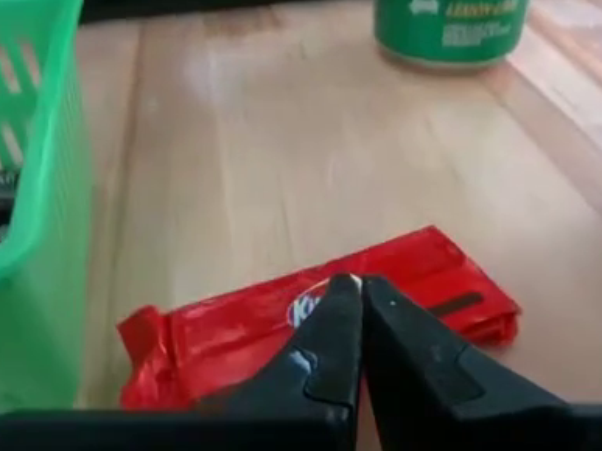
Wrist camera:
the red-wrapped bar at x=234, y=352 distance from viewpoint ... 4 inches.
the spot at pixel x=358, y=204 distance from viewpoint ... 6 inches.
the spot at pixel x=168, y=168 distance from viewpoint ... 7 inches.
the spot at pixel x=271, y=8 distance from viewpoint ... 11 inches.
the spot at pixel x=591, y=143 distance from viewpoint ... 7 inches.
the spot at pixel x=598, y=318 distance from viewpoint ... 5 inches.
